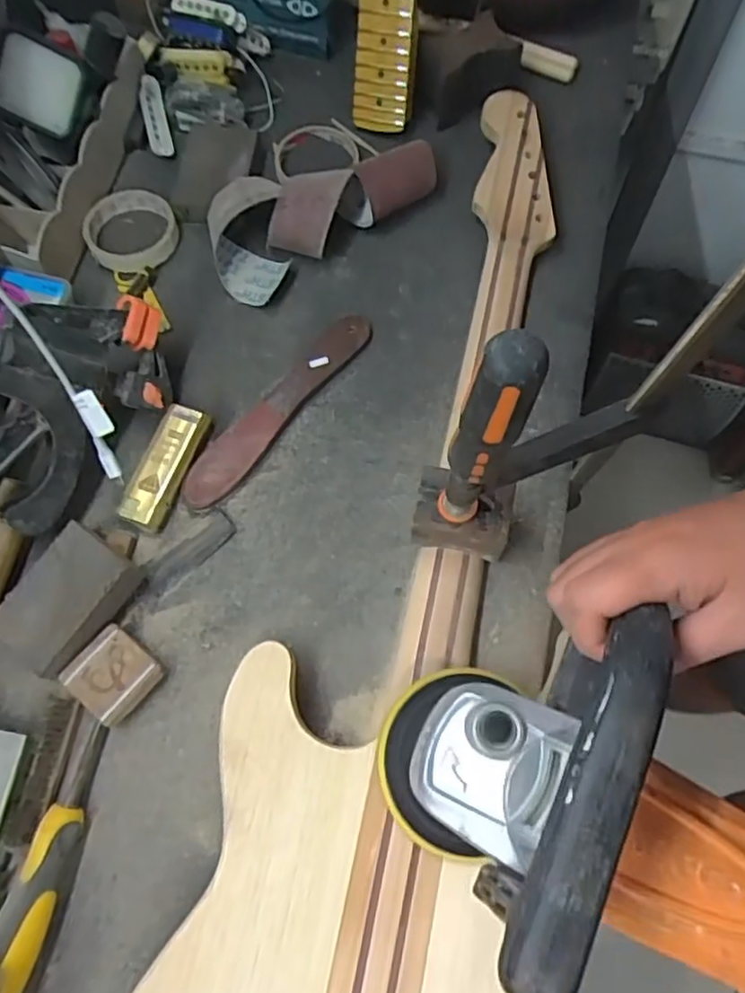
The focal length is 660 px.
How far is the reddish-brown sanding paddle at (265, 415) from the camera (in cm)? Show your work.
Edges: (358, 316), (186, 507)
True span across the view ≈ 22.5 cm
Span in pixels = √((358 - 186)² + (507 - 316)²) = 257 px
Depth = focal length × true span / span in pixels = 660 × 22.5 / 257 = 57.8 cm
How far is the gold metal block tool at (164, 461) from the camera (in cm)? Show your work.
Edges: (191, 408), (135, 527)
True span across the view ≈ 11.1 cm
Span in pixels = √((191 - 135)² + (527 - 408)²) = 132 px
Depth = focal length × true span / span in pixels = 660 × 11.1 / 132 = 55.5 cm
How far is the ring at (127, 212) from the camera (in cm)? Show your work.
Edges: (81, 231), (179, 231)
True span across the view ≈ 9.4 cm
Span in pixels = 179 - 81 = 98 px
Depth = focal length × true span / span in pixels = 660 × 9.4 / 98 = 63.3 cm
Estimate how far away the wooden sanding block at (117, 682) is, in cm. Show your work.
Edges: (142, 645), (83, 707)
True span across the view ≈ 6.4 cm
Span in pixels = √((142 - 83)² + (707 - 645)²) = 86 px
Depth = focal length × true span / span in pixels = 660 × 6.4 / 86 = 49.1 cm
